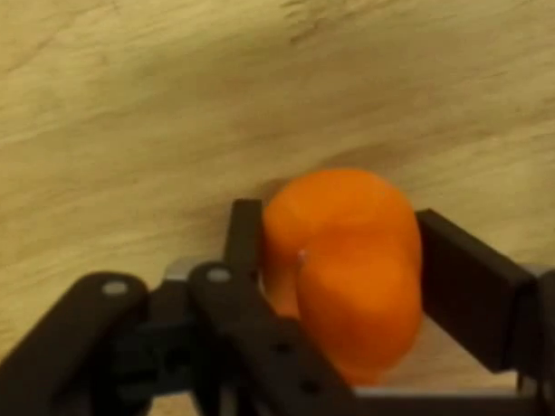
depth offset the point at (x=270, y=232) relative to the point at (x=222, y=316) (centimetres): 5.3
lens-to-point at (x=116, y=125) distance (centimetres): 19.3
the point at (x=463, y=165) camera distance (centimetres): 19.8
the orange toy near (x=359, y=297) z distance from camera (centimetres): 14.6
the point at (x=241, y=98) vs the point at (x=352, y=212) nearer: point at (x=352, y=212)
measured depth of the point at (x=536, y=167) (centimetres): 19.9
